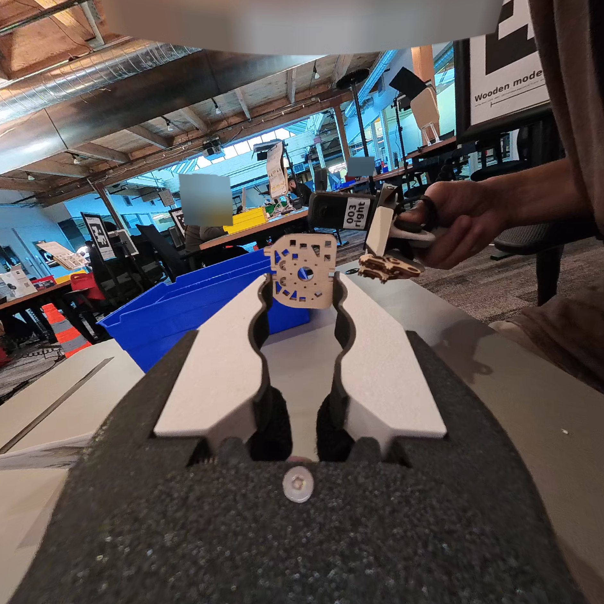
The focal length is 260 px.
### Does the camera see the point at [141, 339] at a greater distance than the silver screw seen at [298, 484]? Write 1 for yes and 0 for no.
1

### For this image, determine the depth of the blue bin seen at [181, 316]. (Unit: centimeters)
36.0 cm.

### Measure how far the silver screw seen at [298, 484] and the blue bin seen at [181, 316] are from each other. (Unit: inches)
13.8 in.

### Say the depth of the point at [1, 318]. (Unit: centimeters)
220.6 cm.

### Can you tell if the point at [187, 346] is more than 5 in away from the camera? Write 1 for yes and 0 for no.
0

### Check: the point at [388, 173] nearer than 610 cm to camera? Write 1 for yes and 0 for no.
1

